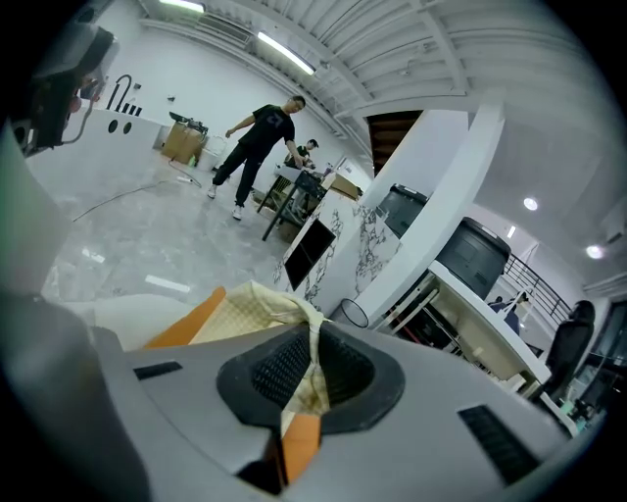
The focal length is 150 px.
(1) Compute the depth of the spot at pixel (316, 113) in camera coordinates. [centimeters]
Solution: Around 284.1 centimeters.
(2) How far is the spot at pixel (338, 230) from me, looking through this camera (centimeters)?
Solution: 76.1 centimeters from the camera.
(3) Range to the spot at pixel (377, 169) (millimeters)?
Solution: Looks like 2989 millimeters.
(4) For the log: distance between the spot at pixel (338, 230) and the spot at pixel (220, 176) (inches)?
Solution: Somewhere around 67.8 inches.
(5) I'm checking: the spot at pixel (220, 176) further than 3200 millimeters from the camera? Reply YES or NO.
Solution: NO
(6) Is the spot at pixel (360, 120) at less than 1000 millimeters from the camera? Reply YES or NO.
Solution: NO
